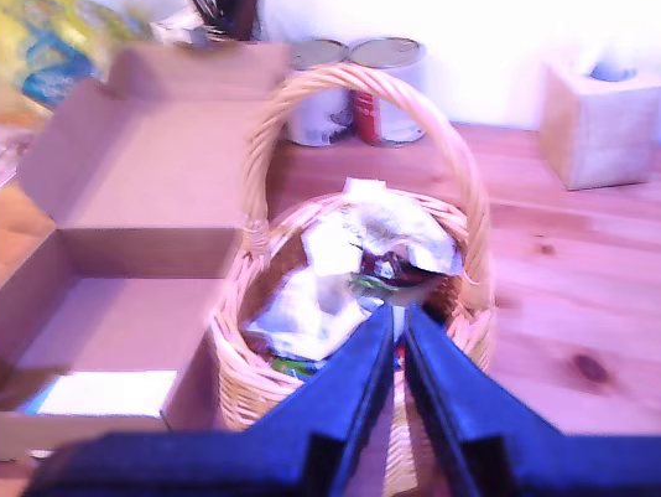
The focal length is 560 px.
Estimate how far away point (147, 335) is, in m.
0.504
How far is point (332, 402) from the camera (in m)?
0.086
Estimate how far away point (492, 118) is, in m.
0.815
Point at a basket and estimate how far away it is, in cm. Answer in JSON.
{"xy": [234, 362], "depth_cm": 32.9}
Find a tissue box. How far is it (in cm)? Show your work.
Position in the image: (600, 119)
Endpoints: (540, 122), (657, 138)
Apparent size = √((657 − 540)² + (138 − 122)²) = 118 px
Real size ≈ 14.0 cm
Depth = focal length × real size / apparent size = 560 × 14.0 / 118 = 66.4 cm
